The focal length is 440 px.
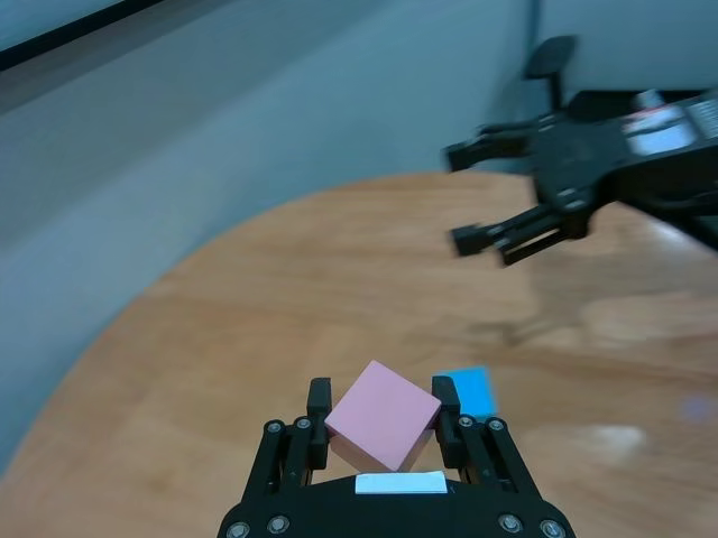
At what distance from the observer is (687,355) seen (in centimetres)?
28.5

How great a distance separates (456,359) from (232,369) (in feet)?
0.61

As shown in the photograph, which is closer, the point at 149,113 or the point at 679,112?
the point at 679,112

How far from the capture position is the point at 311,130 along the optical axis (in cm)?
64.0

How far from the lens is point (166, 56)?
0.45m

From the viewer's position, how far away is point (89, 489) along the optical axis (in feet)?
1.07

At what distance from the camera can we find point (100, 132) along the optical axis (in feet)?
1.38

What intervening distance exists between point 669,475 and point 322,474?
202 mm

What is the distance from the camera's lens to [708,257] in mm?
335

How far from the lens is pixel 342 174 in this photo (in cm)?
72.2

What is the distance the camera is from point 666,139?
23.0cm

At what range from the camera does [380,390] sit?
16.0 centimetres

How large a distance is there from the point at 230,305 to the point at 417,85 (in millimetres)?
602

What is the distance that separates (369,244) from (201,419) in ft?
0.74

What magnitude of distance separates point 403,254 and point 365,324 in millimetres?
88

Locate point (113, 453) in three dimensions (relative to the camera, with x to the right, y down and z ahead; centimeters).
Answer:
(-19.0, 14.3, 34.5)

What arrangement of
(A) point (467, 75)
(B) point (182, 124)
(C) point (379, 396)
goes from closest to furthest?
(C) point (379, 396), (B) point (182, 124), (A) point (467, 75)

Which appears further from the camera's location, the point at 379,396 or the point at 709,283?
the point at 709,283

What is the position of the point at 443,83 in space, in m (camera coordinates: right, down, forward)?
(0.184, -0.390, 0.898)

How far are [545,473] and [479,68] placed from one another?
971 mm

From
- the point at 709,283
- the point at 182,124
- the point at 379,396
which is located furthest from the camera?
the point at 182,124

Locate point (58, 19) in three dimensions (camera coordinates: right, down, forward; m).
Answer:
(-0.242, -0.209, 0.358)

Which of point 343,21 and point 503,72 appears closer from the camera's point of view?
point 343,21
